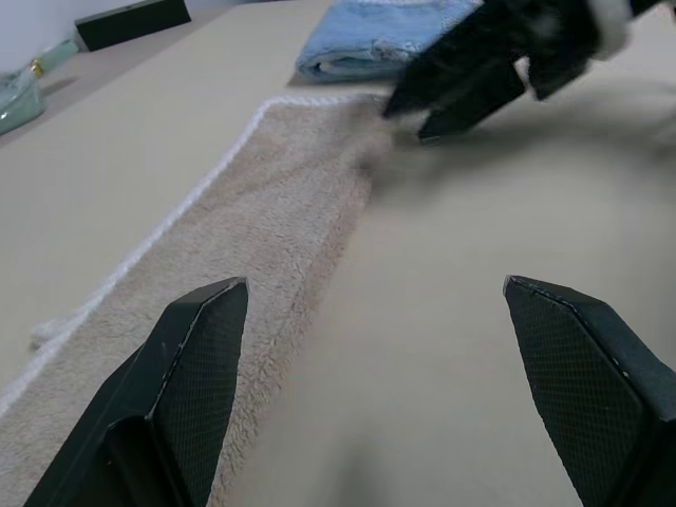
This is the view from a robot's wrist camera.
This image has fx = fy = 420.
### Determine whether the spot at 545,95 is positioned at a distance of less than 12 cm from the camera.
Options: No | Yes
No

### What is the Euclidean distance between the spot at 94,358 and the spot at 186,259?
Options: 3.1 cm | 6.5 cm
6.5 cm

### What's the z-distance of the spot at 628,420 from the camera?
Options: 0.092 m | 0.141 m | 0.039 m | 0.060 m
0.060 m

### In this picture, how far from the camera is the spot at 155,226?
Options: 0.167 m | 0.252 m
0.252 m

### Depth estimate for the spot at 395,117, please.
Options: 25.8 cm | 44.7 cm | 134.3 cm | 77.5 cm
25.8 cm

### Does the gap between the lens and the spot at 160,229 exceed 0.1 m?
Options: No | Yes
Yes

